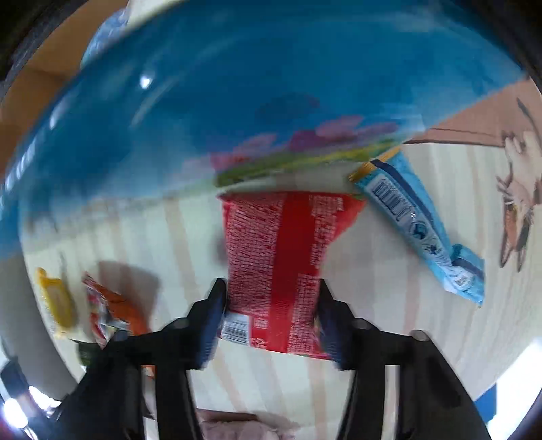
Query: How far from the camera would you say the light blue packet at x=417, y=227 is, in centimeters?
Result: 10.2cm
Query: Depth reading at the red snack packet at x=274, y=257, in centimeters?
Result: 9.6cm
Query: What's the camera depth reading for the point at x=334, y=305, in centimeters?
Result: 8.9cm
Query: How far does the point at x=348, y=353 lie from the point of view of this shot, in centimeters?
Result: 6.3cm
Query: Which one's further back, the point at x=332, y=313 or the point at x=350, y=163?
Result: The point at x=350, y=163
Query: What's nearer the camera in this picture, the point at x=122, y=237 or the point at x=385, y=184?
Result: The point at x=385, y=184
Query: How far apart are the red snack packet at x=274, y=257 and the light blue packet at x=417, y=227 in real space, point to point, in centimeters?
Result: 8.7cm
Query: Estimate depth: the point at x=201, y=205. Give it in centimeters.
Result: 13.1cm
